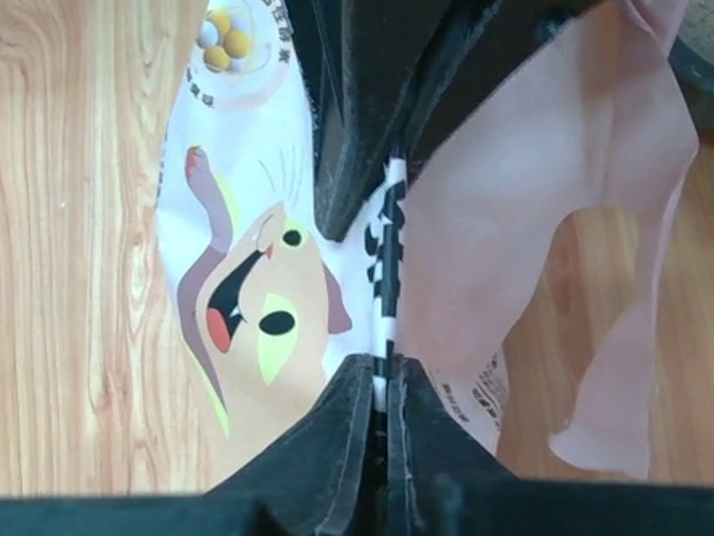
Input: Which is at less depth: the spot at pixel (436, 425) or the spot at pixel (147, 343)?
Output: spot at pixel (436, 425)
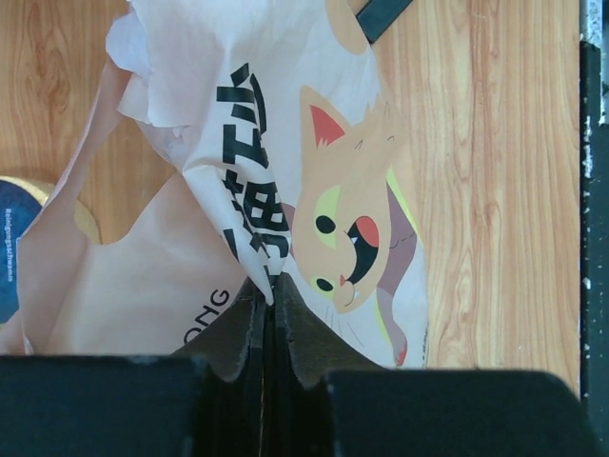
Input: Which is at less depth: the spot at pixel (265, 164) or the spot at pixel (490, 320)?
Output: spot at pixel (265, 164)
